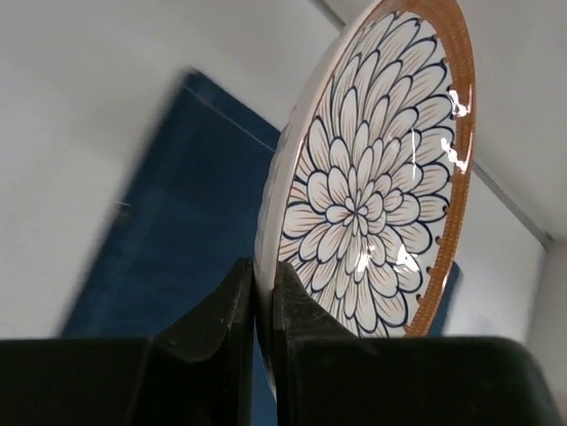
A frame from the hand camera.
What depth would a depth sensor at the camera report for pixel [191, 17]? Approximately 31.1 cm
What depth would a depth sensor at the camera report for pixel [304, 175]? Approximately 16.4 cm
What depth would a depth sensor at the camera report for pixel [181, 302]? Approximately 31.2 cm
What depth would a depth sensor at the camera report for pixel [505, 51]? Approximately 39.5 cm
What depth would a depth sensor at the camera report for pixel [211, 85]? Approximately 32.2 cm
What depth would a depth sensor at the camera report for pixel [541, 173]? Approximately 57.6 cm
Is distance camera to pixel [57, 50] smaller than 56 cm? Yep
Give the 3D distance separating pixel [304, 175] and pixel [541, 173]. Approximately 55.1 cm
